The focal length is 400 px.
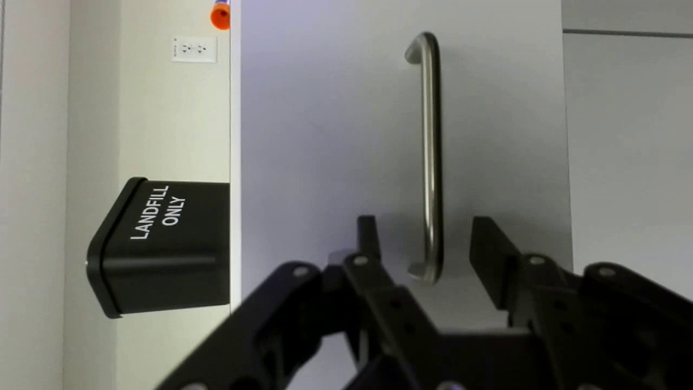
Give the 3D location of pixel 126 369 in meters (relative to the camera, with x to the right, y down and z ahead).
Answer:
(-0.571, 0.442, 1.015)

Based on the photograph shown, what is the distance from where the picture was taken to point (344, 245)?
0.549 feet

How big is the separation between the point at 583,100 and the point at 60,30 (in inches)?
44.63

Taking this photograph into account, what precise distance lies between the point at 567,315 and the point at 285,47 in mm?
142

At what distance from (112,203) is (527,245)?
107.8 centimetres

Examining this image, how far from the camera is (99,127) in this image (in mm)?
1005

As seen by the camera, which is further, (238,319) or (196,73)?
(196,73)

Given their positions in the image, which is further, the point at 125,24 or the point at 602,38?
the point at 125,24

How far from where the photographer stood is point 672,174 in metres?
0.56

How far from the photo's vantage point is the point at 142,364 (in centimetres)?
102.1

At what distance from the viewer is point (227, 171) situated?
1.04 metres

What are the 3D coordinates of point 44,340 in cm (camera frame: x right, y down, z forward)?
(-69.5, 32.7, 90.4)

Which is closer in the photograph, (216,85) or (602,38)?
(602,38)

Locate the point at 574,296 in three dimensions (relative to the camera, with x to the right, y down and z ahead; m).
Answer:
(0.056, 0.025, 0.100)

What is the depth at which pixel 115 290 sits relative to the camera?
47.8cm

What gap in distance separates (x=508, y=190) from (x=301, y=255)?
0.311 feet

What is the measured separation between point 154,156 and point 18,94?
29.4 centimetres

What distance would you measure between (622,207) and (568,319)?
554 millimetres

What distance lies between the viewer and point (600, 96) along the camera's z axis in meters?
0.55

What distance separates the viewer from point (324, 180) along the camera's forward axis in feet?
0.55

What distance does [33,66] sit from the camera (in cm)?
85.1

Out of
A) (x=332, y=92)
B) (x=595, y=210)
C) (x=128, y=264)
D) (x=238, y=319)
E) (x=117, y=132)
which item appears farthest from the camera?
(x=117, y=132)

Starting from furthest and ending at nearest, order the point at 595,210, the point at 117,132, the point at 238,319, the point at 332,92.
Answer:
the point at 117,132 → the point at 595,210 → the point at 332,92 → the point at 238,319
